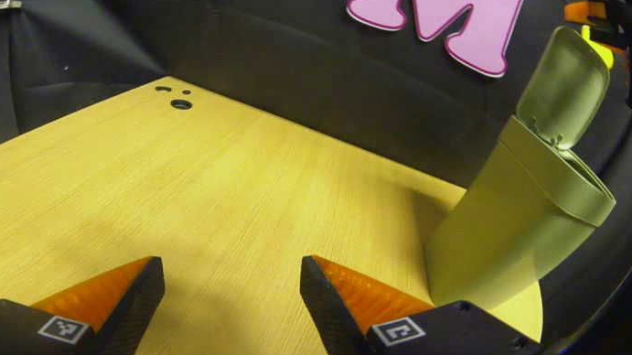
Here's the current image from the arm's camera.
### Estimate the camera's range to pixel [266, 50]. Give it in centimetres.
56.9cm

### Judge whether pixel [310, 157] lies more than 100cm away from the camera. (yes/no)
no

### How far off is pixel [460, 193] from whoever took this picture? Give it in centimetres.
74.7cm

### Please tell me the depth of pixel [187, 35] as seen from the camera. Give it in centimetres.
55.4cm

